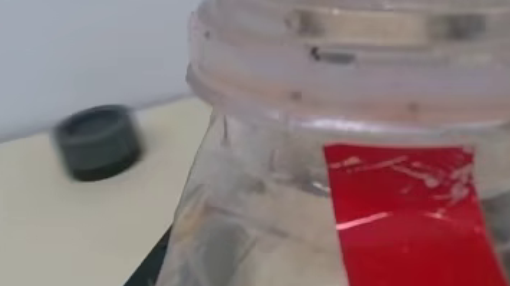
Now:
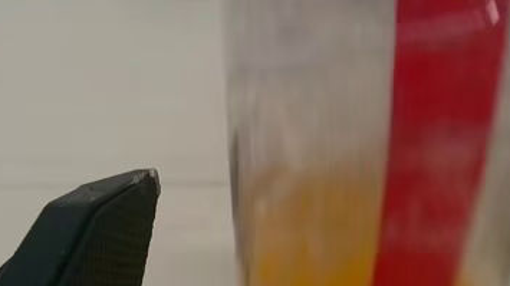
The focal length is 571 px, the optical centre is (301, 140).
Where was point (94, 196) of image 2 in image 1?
on the gripper
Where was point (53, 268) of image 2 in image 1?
on the gripper
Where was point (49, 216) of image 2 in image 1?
on the gripper
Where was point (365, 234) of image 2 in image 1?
out of view
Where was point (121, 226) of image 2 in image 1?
on the gripper
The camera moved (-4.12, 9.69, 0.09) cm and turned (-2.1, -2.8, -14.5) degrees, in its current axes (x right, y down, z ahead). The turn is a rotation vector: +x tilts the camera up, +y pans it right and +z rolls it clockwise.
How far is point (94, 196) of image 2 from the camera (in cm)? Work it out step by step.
Match in image 1: it moves with the camera, so can't triangulate
Depth by eye ≈ 7.7 cm
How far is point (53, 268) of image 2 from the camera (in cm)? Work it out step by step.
Match in image 1: it moves with the camera, so can't triangulate
Depth by eye ≈ 6.3 cm
